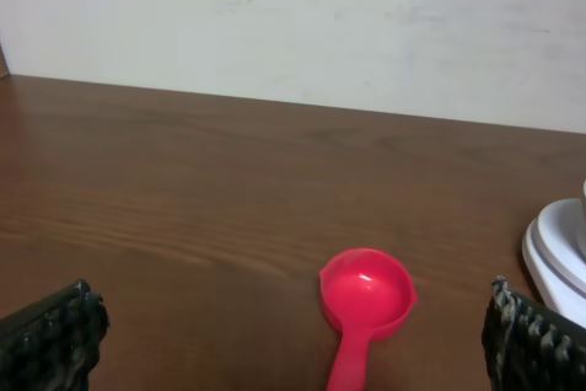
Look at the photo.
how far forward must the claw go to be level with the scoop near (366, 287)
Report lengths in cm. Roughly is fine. Approximately 16 centimetres.
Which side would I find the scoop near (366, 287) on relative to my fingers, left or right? My answer: right.
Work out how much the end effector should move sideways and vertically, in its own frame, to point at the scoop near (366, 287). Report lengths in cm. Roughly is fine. You'd move 5 centimetres right and 14 centimetres down.
